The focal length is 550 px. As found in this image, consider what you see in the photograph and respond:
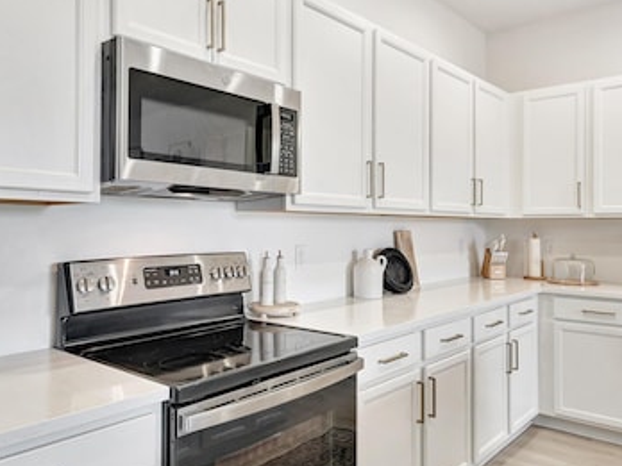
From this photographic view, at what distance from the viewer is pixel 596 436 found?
3.40 m

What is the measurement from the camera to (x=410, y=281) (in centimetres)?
315

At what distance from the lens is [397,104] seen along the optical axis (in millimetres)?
2730

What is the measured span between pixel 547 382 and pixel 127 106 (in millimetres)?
3079

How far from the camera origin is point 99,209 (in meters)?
1.83

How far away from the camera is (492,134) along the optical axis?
3625 mm

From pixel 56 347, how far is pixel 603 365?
119 inches

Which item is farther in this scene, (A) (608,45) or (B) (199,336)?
(A) (608,45)

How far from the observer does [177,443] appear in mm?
1335

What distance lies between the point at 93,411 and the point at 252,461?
0.54m

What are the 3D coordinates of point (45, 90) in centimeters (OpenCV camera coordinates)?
(-70, -38, 143)

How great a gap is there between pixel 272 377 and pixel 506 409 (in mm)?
1991

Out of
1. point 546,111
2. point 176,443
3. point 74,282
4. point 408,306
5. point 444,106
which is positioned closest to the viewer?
point 176,443

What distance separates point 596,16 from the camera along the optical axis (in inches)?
151

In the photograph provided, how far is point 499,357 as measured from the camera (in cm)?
298

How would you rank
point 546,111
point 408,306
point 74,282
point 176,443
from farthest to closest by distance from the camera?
point 546,111
point 408,306
point 74,282
point 176,443

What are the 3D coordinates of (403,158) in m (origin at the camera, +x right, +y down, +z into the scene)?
(0.46, -0.38, 2.76)

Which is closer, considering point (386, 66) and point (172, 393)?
point (172, 393)

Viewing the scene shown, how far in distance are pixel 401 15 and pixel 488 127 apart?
3.01 ft

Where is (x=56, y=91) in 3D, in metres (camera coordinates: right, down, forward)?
(-0.68, -0.38, 1.46)

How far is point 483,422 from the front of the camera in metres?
2.80

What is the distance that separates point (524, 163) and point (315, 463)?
2822 mm

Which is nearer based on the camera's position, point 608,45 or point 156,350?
point 156,350
